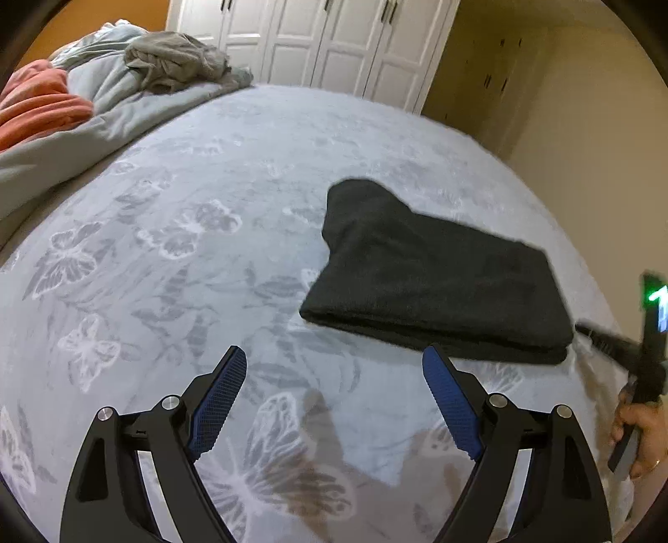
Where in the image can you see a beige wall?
(584, 138)

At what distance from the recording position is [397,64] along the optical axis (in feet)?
4.487

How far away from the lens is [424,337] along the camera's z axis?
0.672 feet

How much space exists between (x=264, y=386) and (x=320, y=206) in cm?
23.1

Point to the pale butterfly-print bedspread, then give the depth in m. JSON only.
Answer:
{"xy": [175, 234], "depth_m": 0.237}

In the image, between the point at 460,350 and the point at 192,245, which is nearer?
the point at 460,350

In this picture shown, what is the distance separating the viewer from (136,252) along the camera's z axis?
20.8cm

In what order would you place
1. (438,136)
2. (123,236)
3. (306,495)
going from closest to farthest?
(306,495) < (123,236) < (438,136)

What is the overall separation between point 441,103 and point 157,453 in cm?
441.0

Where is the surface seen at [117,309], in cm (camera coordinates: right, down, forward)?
(-18.8, 2.5, 16.3)

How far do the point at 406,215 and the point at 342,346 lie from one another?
0.170 meters

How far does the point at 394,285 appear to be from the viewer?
0.687 ft

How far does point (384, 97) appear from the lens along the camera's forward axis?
1.595 metres

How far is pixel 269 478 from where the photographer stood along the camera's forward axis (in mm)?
120

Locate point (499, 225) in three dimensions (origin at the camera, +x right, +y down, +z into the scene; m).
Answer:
(0.320, -0.108, 0.425)

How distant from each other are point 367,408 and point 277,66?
2187mm

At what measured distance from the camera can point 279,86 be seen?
103.0 centimetres

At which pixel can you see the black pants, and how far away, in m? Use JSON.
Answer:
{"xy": [430, 284], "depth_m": 0.220}

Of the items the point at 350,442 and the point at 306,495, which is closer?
the point at 306,495

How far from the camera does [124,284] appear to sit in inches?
7.11
